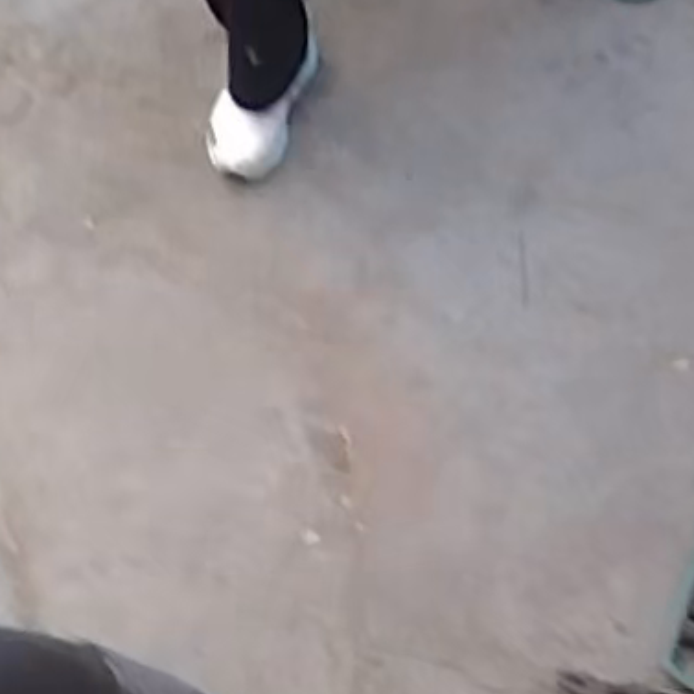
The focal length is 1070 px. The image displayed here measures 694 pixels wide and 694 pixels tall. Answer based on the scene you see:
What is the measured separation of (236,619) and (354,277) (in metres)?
0.498

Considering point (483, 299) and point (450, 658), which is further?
point (483, 299)

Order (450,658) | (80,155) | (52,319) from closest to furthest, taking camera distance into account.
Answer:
(450,658)
(52,319)
(80,155)

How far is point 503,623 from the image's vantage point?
1250 millimetres

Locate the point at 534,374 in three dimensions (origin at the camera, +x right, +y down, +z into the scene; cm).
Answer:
(25.2, 3.7, 141.8)

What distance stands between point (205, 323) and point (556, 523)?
0.530 meters

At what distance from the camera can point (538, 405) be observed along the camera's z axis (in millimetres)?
1399

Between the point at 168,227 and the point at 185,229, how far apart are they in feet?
0.080

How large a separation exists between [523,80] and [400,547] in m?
0.743

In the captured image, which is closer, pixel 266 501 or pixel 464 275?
pixel 266 501

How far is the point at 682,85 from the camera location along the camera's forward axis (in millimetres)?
1578

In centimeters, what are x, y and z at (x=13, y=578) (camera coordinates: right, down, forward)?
(-40.0, 27.9, 129.1)

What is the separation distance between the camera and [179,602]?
1.265 meters

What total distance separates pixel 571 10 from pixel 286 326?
2.233 ft

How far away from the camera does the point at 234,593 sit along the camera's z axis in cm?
127.7

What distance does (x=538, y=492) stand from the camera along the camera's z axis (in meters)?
1.339

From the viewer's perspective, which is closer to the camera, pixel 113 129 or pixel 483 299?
pixel 483 299

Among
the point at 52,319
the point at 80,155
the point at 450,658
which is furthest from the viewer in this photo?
the point at 80,155

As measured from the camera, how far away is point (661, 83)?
1584 millimetres

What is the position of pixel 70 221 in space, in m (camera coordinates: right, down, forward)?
(-0.384, -0.174, 1.525)

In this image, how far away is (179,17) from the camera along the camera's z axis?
5.610ft

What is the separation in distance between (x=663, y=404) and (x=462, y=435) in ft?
0.876

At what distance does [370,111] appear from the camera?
160.1 cm
